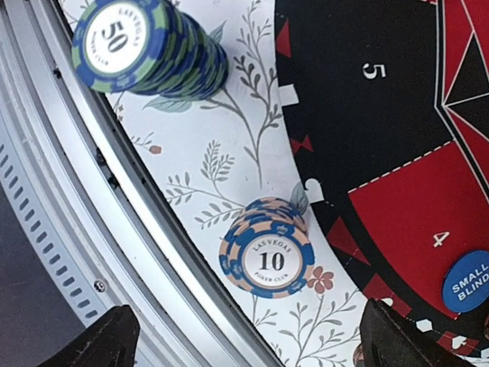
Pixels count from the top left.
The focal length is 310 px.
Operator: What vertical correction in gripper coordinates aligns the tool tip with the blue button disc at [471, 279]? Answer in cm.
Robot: Down by 5.3 centimetres.
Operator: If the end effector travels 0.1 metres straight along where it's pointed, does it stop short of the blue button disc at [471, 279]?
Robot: No.
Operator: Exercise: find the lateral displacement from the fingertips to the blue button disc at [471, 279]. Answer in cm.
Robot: Right by 15.6 centimetres.
